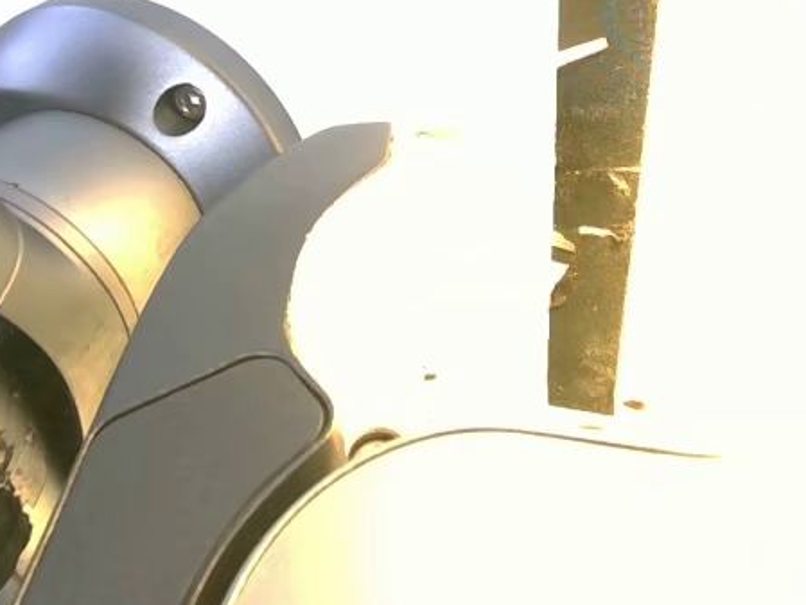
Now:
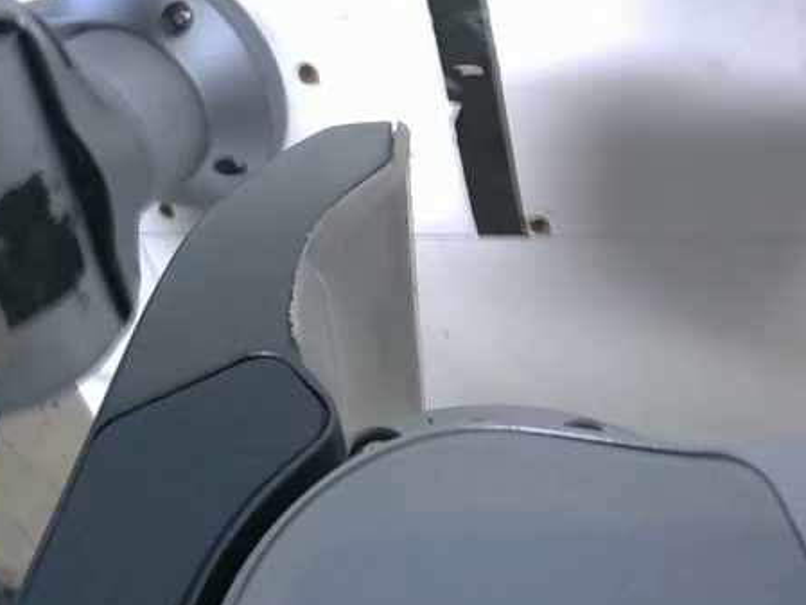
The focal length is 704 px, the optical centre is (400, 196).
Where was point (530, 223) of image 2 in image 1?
[620, 403]
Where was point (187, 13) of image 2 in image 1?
[197, 101]
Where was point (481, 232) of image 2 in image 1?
[553, 401]
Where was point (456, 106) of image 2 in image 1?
[562, 268]
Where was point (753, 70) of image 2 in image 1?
out of view
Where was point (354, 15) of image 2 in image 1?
[441, 135]
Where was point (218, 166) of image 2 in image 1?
hidden
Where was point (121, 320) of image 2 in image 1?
hidden
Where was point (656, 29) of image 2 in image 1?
out of view
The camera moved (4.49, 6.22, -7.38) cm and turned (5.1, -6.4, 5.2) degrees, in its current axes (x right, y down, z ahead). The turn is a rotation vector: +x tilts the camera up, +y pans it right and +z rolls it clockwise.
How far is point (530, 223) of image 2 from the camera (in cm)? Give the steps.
In image 1: (620, 403)
Lens distortion: small
Corrected for the turn = (620, 403) rotated by (-5.1, 6.4, -5.2) degrees = (741, 458)
Disparity in y = 458 - 223 = 235 px
Pixels from centre = 458 - 196 = 262 px
Depth = (focal length * move down - pixels from centre * move ahead) / disparity = (704 * 6.22 - 262 * (-7.38)) / 235 = (4378.88 - (-1933.56)) / 235 = 6312.44 / 235 = 26.9 cm
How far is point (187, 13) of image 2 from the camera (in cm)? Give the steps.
In image 1: (197, 101)
Lens distortion: small
Corrected for the turn = (197, 101) rotated by (-5.1, 6.4, -5.2) degrees = (276, 180)
Disparity in y = 180 - 13 = 167 px
Pixels from centre = 180 - 196 = -16 px
Depth = (focal length * move down - pixels from centre * move ahead) / disparity = (704 * 6.22 - (-16) * (-7.38)) / 167 = (4378.88 - 118.08) / 167 = 4260.8 / 167 = 25.5 cm
